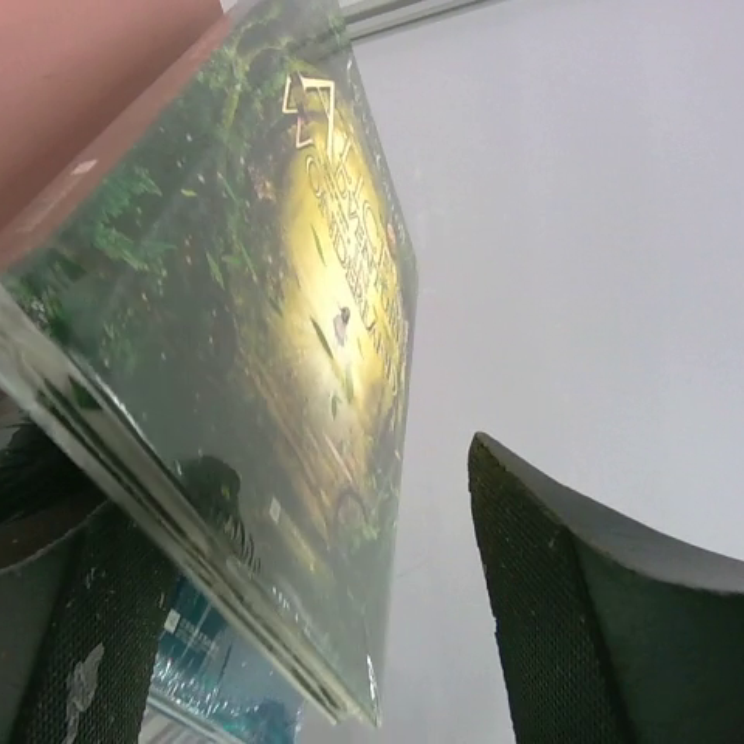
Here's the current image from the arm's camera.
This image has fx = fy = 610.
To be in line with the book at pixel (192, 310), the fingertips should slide 0.02 meters left.
